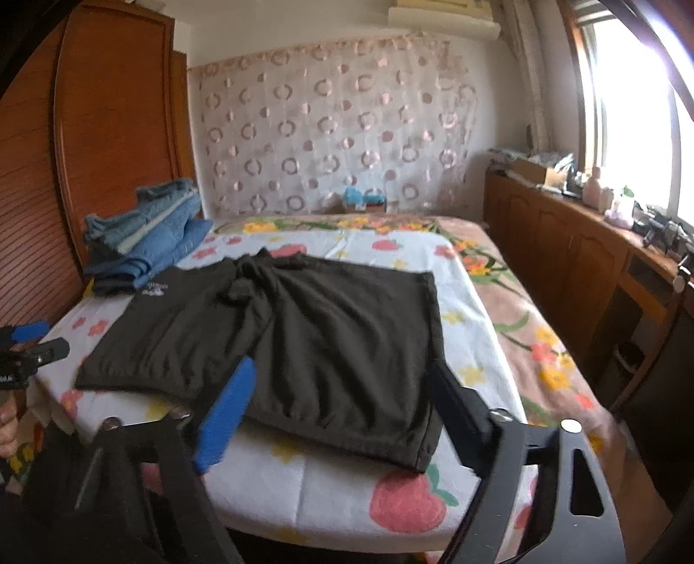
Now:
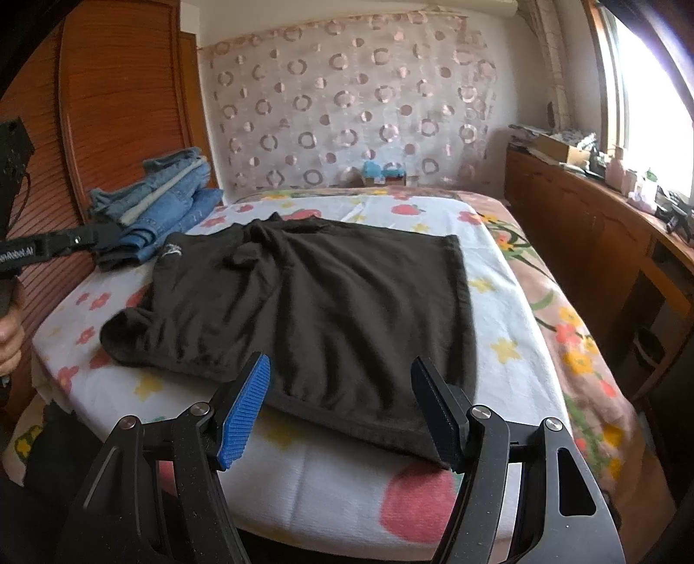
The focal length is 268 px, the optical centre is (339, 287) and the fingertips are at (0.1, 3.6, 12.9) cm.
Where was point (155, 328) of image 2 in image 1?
[158, 357]
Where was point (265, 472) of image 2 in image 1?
[272, 481]
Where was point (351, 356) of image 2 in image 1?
[339, 384]
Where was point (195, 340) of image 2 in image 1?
[200, 370]
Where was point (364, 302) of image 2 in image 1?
[349, 337]
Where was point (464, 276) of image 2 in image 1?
[437, 311]
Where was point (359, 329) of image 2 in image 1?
[345, 360]
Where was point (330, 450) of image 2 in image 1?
[325, 461]
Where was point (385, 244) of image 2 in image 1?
[367, 282]
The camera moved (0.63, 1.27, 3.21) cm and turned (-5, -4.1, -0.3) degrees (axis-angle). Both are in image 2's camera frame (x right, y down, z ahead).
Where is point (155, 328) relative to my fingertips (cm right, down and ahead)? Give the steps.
Same point in image 1: (158, 357)
Lens distortion: noticeable, but triangulation still works here
With the camera's turn undone = (158, 357) rotated by (5, 4.1, 0.3) degrees = (187, 329)
Disparity in x = 187 − 155 = 32 px
Pixels from centre = 187 − 339 = -152 px
Depth = (focal length × move right − pixels from centre × move ahead) / disparity = (268 × 0.63 − (-152) × 3.21) / 32 = (168.84 − (-487.92)) / 32 = 656.76 / 32 = 20.5 cm
Right of the camera ≈ -17.3 cm
Down from the camera ≈ 3.9 cm
Offset = (right, down, depth) − fingertips = (-17.3, 3.9, 20.5) − (0.1, 3.6, 12.9) = (-17.4, 0.3, 7.6) cm
Between the fingers? no
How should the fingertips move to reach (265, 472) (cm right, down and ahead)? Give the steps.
Same point in image 1: (272, 481)
Lens distortion: noticeable, but triangulation still works here
With the camera's turn undone = (272, 481) rotated by (5, 4.1, 0.3) degrees = (294, 445)
Disparity in x = 294 − 265 = 29 px
Pixels from centre = 294 − 339 = -45 px
Depth = (focal length × move right − pixels from centre × move ahead) / disparity = (268 × 0.63 − (-45) × 3.21) / 29 = (168.84 − (-144.45)) / 29 = 313.29 / 29 = 10.8 cm
Right of the camera ≈ -3.8 cm
Down from the camera ≈ 9.4 cm
Offset = (right, down, depth) − fingertips = (-3.8, 9.4, 10.8) − (0.1, 3.6, 12.9) = (-3.9, 5.8, -2.1) cm
Between the fingers? no
